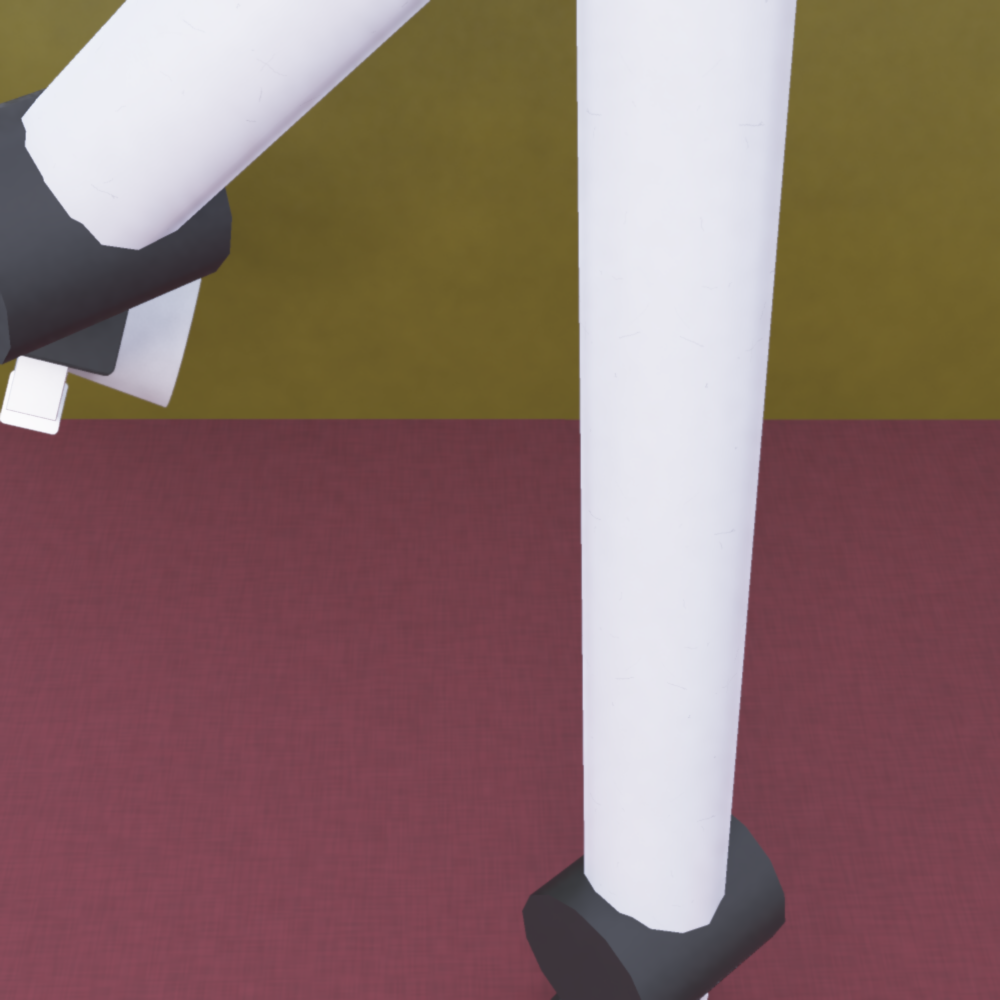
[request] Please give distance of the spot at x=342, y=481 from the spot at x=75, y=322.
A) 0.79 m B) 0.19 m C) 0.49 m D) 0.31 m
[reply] C)
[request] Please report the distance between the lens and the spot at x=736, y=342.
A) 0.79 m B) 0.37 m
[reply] B)
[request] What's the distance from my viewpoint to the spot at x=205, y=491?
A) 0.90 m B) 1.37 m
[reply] A)
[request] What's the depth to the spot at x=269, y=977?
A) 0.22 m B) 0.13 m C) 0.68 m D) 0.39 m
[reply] C)
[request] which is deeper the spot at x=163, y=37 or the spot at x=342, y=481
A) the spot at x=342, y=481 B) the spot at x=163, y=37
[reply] A)
